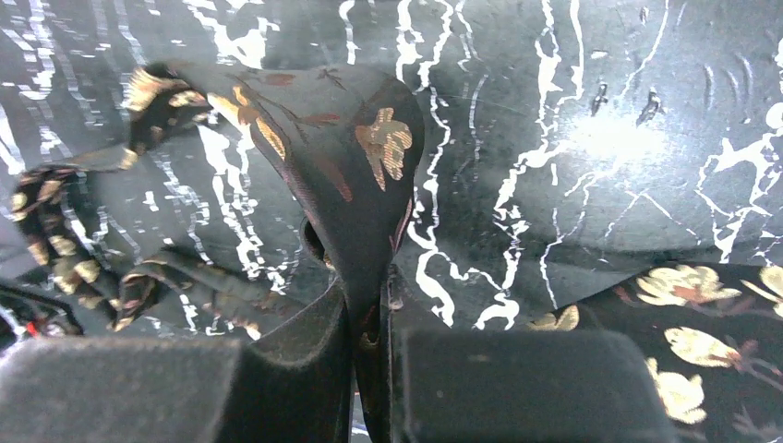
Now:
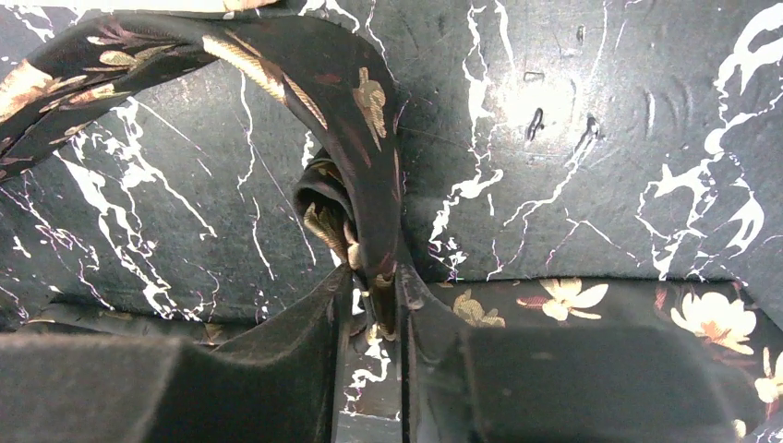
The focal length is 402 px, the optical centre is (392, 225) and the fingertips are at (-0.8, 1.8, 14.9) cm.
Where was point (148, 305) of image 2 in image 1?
[238, 261]
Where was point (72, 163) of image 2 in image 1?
[205, 128]
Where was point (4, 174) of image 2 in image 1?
[154, 138]
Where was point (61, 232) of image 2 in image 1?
[183, 188]
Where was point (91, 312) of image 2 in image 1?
[193, 262]
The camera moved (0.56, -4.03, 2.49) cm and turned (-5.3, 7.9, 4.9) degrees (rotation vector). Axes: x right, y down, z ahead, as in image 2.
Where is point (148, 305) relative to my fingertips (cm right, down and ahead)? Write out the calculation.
In image 1: (238, 261)
Lens distortion: small
Corrected for the turn = (238, 261) rotated by (5.3, -7.9, -4.9) degrees = (174, 241)
Disparity in y = 241 − 305 = -64 px
Pixels from centre = 241 − 225 = 16 px
Depth = (focal length × move down − pixels from centre × move ahead) / disparity = (402 × (-4.03) − 16 × 2.49) / (-64) = (-1620.06 − 39.84) / (-64) = -1659.9 / (-64) = 25.9 cm
Right of the camera ≈ -15.9 cm
Down from the camera ≈ 5.2 cm
From the fingertips = (right, down, depth) − fingertips = (-15.9, 5.2, 25.9) − (-0.8, 1.8, 14.9) = (-15.1, 3.4, 11.0) cm
Would closing now pinch that exact spot? no
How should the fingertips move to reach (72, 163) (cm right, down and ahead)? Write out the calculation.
In image 1: (205, 128)
Lens distortion: small
Corrected for the turn = (205, 128) rotated by (5.3, -7.9, -4.9) degrees = (116, 99)
Disparity in y = 99 − 163 = -64 px
Pixels from centre = 99 − 225 = -126 px
Depth = (focal length × move down − pixels from centre × move ahead) / disparity = (402 × (-4.03) − (-126) × 2.49) / (-64) = (-1620.06 − (-313.74)) / (-64) = -1306.32 / (-64) = 20.4 cm
Right of the camera ≈ -16.5 cm
Down from the camera ≈ -3.2 cm
From the fingertips = (right, down, depth) − fingertips = (-16.5, -3.2, 20.4) − (-0.8, 1.8, 14.9) = (-15.7, -5.0, 5.5) cm
Would closing now pinch that exact spot? no
